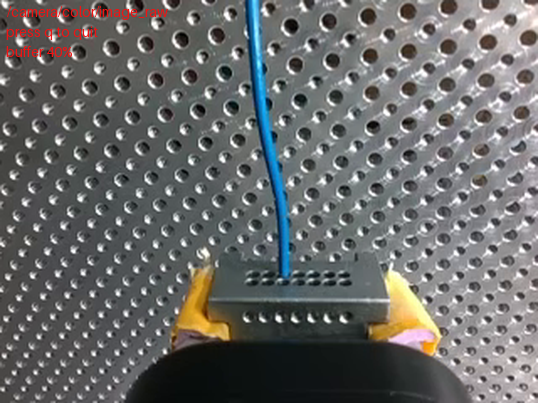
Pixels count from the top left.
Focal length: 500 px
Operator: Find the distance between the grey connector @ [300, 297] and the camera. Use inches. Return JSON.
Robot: {"value_in": 4.7}
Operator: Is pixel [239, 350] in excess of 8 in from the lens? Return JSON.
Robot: {"value": false}
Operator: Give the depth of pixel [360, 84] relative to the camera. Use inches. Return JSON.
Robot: {"value_in": 11.0}
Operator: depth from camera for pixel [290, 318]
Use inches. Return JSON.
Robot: {"value_in": 4.8}
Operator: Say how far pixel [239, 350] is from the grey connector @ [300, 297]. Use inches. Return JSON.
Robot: {"value_in": 1.4}
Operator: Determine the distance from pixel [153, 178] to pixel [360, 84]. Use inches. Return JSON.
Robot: {"value_in": 5.6}
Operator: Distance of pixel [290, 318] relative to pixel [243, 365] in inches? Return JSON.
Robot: {"value_in": 1.6}
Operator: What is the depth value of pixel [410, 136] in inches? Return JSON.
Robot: {"value_in": 11.4}
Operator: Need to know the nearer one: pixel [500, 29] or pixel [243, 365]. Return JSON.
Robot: {"value": "pixel [243, 365]"}
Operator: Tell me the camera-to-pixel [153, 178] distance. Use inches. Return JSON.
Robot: {"value_in": 13.0}
